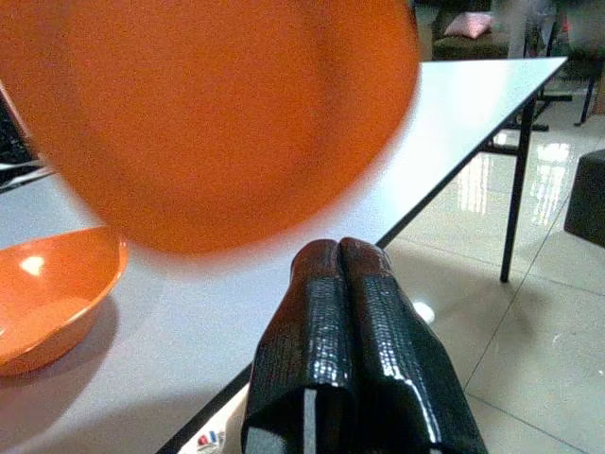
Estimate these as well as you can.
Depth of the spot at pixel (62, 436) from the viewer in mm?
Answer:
253mm.
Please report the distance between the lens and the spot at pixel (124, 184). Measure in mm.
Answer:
182mm.
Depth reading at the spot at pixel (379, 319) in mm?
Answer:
62mm.
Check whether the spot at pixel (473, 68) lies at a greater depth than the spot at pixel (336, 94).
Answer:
Yep.
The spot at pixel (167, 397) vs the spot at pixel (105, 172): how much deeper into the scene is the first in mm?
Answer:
89mm.
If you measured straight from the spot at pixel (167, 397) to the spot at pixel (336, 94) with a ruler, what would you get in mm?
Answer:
231mm.
